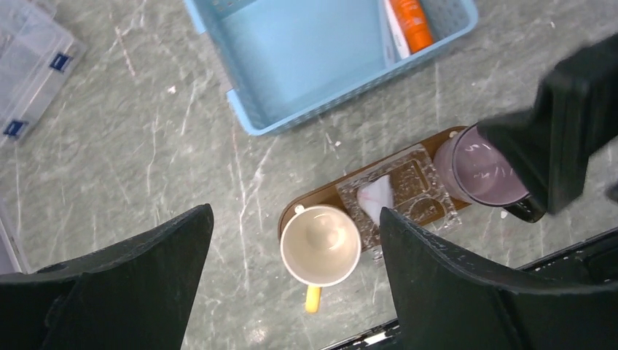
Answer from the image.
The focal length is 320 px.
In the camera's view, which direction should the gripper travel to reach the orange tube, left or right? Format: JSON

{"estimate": "right"}

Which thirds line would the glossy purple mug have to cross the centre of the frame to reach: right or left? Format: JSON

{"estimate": "left"}

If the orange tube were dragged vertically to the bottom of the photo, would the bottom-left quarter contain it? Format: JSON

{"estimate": "no"}

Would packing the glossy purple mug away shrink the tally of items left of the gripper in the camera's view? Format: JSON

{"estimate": "no"}

